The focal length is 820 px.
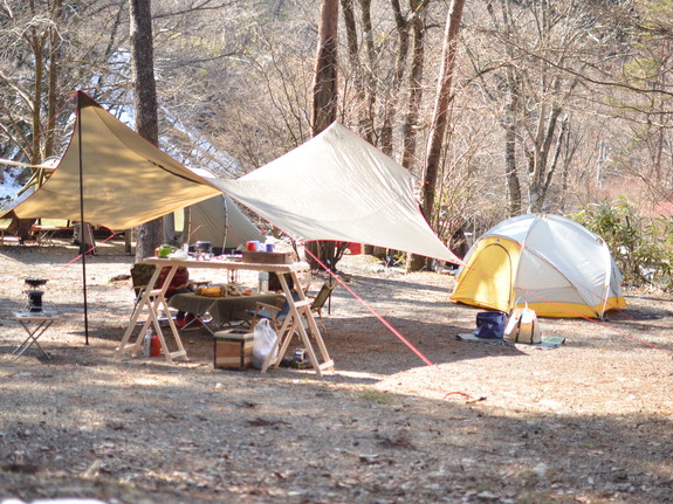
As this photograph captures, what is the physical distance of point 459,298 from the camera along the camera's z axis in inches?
468

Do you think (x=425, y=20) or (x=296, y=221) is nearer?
(x=296, y=221)

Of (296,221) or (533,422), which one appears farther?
(296,221)

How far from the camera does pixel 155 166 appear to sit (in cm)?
803

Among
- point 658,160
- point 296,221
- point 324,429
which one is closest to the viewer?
point 324,429

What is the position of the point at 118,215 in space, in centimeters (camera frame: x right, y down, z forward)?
(-238, -40, 894)

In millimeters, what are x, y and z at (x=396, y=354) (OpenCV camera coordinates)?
(586, 1011, 8033)

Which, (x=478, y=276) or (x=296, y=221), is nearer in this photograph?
(x=296, y=221)

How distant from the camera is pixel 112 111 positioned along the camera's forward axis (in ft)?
87.4

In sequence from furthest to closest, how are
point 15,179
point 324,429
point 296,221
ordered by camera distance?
point 15,179, point 296,221, point 324,429

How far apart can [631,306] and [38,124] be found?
498 inches

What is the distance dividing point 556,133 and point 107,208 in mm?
21911

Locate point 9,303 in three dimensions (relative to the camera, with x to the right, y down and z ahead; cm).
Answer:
(-413, 65, 1034)

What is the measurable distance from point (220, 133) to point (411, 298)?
10494mm

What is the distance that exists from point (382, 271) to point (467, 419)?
10.0 m

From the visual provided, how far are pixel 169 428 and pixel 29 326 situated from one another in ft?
14.5

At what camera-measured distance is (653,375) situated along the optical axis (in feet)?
23.8

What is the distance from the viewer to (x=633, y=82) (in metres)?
8.53

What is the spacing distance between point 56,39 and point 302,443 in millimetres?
15174

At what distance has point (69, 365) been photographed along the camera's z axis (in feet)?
21.9

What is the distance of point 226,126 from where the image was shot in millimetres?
20022

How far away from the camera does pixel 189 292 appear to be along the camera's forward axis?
8479mm

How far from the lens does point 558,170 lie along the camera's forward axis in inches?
1063
